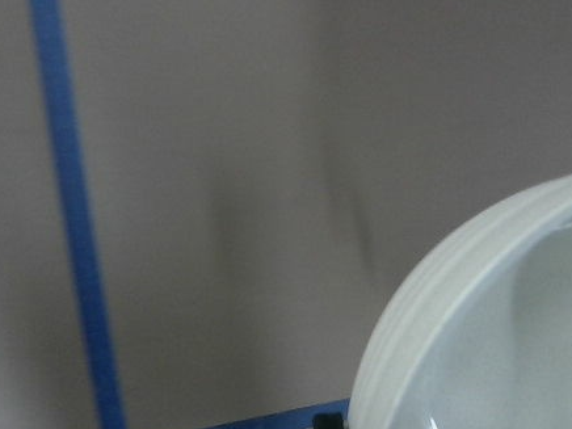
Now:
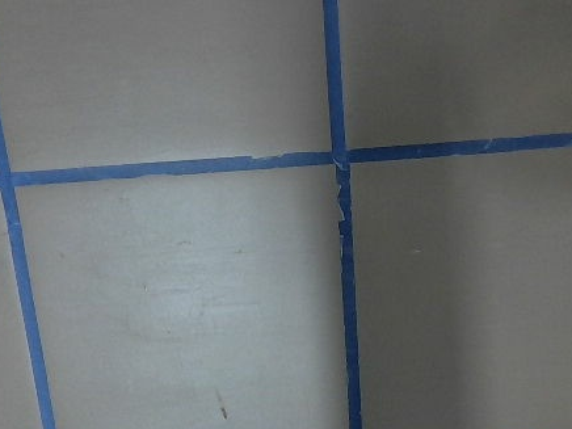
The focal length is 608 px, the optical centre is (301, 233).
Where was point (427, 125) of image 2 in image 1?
[274, 382]
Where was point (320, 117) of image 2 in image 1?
[83, 393]
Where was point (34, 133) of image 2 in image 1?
out of view
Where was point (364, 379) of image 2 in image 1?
out of view
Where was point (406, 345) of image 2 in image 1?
out of view
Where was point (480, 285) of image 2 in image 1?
out of view
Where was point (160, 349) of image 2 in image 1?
out of view
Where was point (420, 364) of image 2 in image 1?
out of view
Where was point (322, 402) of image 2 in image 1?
out of view
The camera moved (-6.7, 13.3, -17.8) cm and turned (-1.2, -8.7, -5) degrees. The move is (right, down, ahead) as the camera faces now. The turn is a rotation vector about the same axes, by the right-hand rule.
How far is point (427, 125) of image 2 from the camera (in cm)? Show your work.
In image 1: (274, 382)
Lens distortion: small
With the camera's turn undone = (274, 382) rotated by (1.2, 8.7, 5) degrees = (354, 370)
Shift in y = 370 - 125 = 245 px
Pixels from centre = 370 - 233 = 137 px
Depth = (focal length * move down - pixels from centre * move ahead) / shift = (608 * 13.3 - 137 * (-17.8)) / 245 = (8086.4 - (-2438.6)) / 245 = 10525 / 245 = 43.0 cm
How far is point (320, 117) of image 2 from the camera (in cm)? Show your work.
In image 1: (83, 393)
Lens distortion: small
With the camera's turn undone = (83, 393) rotated by (1.2, 8.7, 5) degrees = (171, 358)
Shift in y = 358 - 117 = 241 px
Pixels from centre = 358 - 233 = 125 px
Depth = (focal length * move down - pixels from centre * move ahead) / shift = (608 * 13.3 - 125 * (-17.8)) / 241 = (8086.4 - (-2225)) / 241 = 10311.4 / 241 = 42.8 cm
